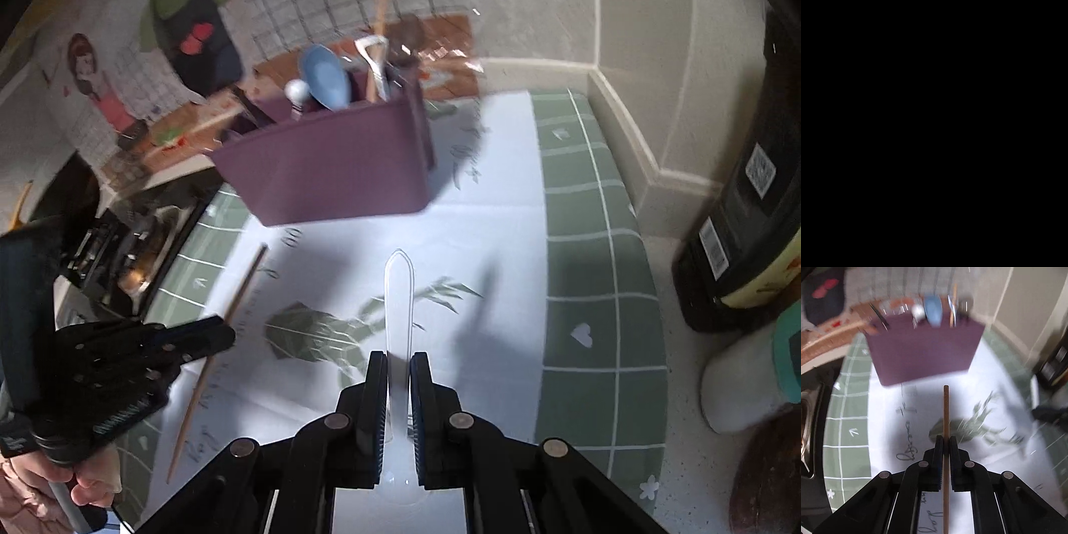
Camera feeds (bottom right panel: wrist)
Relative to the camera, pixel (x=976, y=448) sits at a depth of 17 centimetres.
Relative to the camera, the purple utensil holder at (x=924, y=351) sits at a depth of 18 centimetres.
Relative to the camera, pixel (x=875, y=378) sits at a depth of 22 centimetres.
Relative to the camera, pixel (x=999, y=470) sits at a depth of 15 centimetres.
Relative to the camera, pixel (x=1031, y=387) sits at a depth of 23 centimetres.
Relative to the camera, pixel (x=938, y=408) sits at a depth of 20 centimetres.
